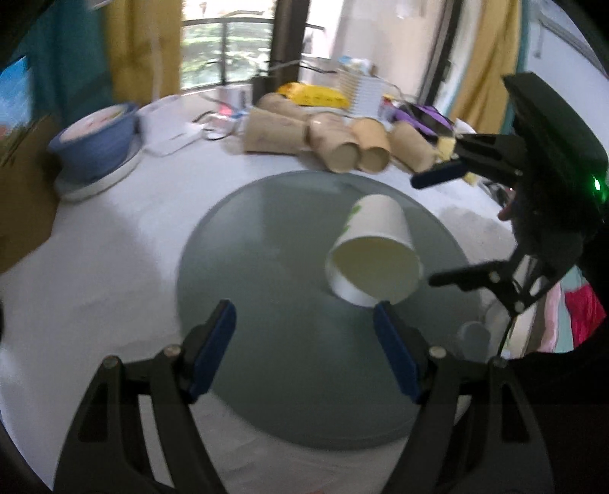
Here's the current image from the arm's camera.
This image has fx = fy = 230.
- distant one of the spot at pixel column 445, row 418, the spot at pixel column 376, row 407: The spot at pixel column 376, row 407.
- the spot at pixel column 309, row 197 distance from viewpoint: 11 inches.
- the spot at pixel column 389, row 385 camera distance: 6 inches.
- which farther the spot at pixel column 274, row 378 vs the spot at pixel column 416, row 361: The spot at pixel column 274, row 378.
- lens-to-spot at pixel column 198, row 297 distance: 7 inches.
- d(the spot at pixel column 198, row 297, the spot at pixel column 389, row 385): 6 inches.
